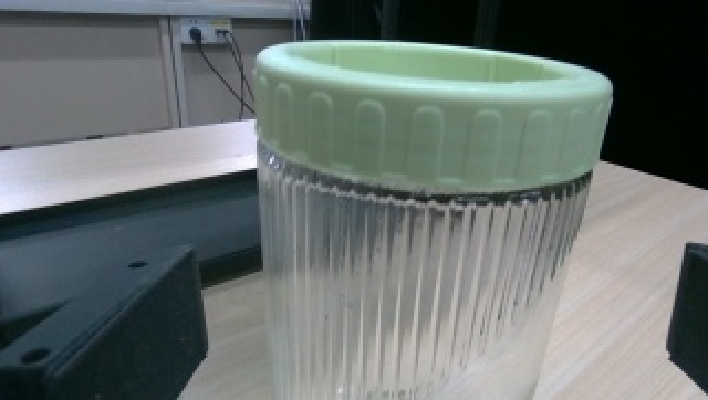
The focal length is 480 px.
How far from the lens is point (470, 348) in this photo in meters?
0.10

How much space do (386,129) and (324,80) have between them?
1.4 centimetres

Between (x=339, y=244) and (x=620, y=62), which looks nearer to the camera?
(x=339, y=244)

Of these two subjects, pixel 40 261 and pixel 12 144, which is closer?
pixel 40 261

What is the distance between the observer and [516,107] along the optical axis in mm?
77

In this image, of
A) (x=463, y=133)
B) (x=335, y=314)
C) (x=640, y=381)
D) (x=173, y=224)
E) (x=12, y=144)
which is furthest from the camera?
(x=12, y=144)

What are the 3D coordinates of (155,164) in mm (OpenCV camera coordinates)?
(-176, -31, 449)

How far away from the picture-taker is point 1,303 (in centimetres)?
22.3

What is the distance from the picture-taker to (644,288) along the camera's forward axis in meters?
0.28

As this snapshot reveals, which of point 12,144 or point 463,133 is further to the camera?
point 12,144

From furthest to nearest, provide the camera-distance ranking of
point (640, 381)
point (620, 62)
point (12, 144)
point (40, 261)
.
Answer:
point (12, 144), point (620, 62), point (40, 261), point (640, 381)

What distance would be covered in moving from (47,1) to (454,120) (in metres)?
1.57

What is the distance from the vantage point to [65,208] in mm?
298

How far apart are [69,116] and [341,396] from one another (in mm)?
1597

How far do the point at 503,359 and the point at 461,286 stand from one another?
2.4 centimetres

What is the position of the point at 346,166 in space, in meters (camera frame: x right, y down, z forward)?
(-0.001, -0.006, 0.087)

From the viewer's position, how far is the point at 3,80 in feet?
4.41

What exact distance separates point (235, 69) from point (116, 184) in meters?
1.42

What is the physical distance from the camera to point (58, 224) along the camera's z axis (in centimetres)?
29.3

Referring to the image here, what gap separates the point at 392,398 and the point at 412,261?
1.37 inches

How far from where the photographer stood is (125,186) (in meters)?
0.40

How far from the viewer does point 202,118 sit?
5.617 ft

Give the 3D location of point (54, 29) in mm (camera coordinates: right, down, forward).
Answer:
(-797, -454, 1376)
